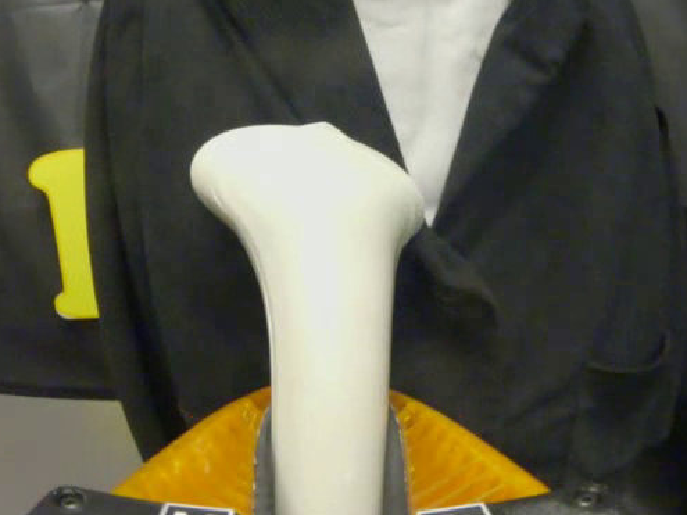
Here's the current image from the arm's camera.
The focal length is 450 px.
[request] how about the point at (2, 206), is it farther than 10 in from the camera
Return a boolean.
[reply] true
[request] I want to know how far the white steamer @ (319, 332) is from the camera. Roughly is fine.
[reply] Looks like 5 in.
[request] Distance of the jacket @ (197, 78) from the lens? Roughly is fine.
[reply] Around 8 in.
